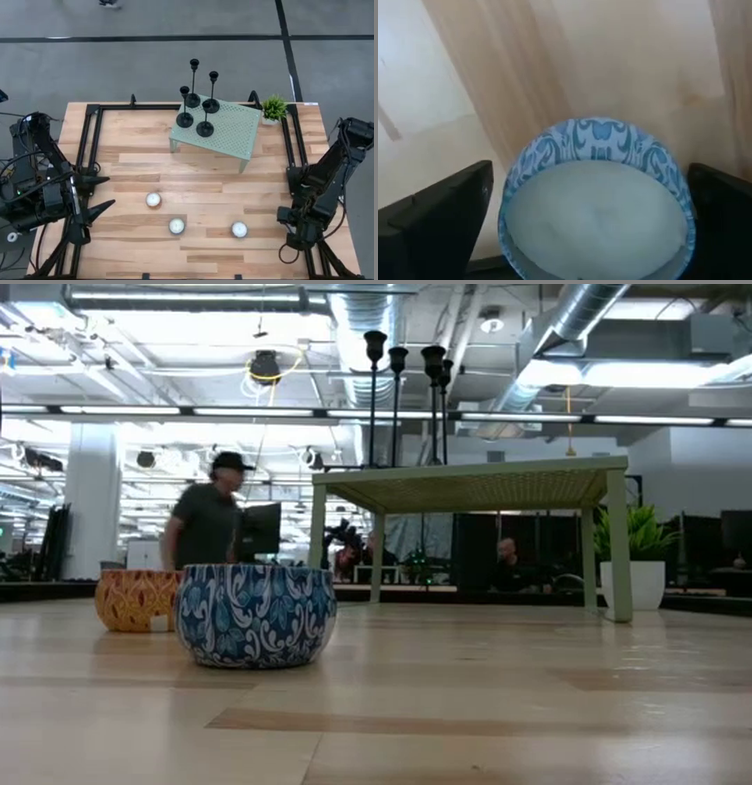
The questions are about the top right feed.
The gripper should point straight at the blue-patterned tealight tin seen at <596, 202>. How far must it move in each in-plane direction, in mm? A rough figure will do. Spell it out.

right zero millimetres; down two millimetres

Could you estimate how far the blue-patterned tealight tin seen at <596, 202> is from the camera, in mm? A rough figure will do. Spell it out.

ninety-five millimetres

